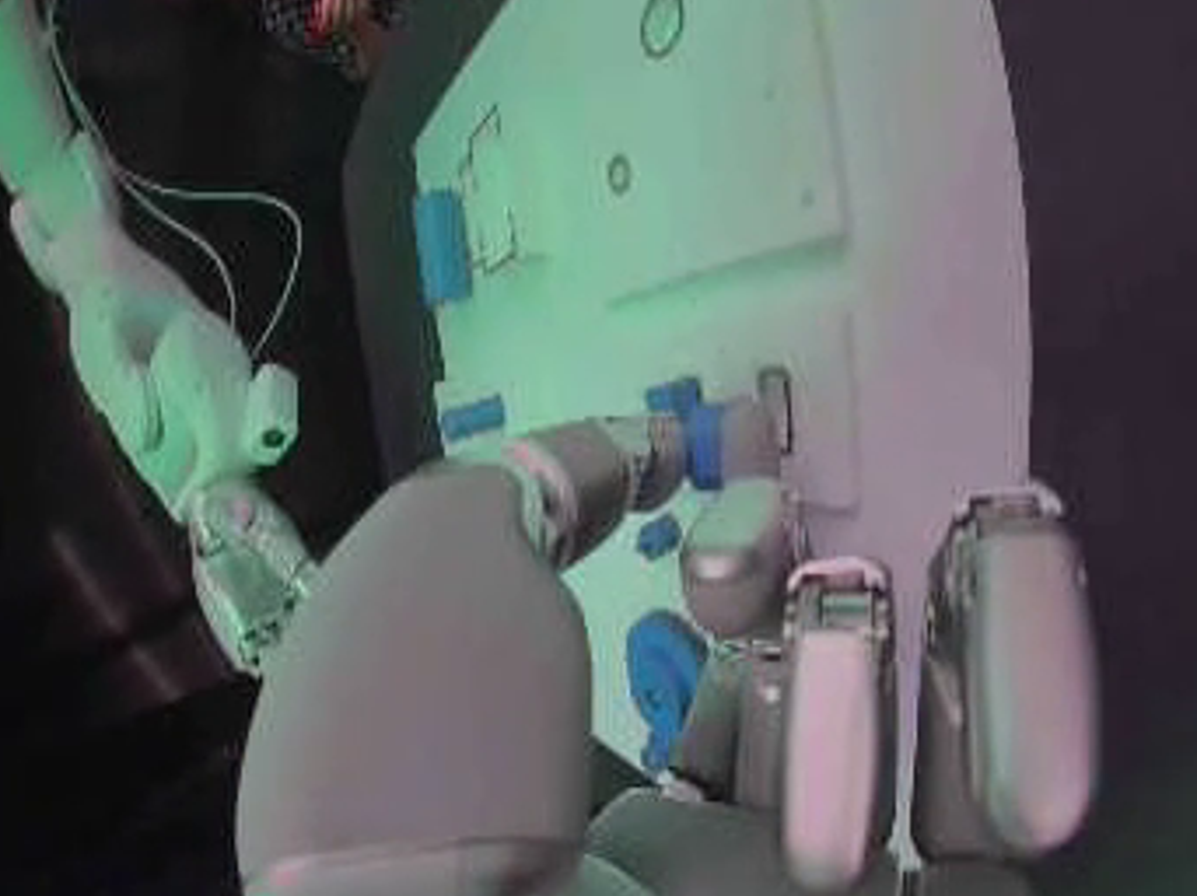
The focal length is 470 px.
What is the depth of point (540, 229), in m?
0.216
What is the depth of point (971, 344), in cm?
10.5
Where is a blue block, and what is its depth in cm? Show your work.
Pixel: (439, 222)
Edge pixels: (436, 190), (448, 298)
Span in the image = √((448 - 436)² + (298 - 190)²) = 109 px
Physical span ≈ 6.2 cm
Depth = focal length × physical span / span in the image = 470 × 6.2 / 109 = 26.7 cm
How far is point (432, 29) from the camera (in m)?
0.281
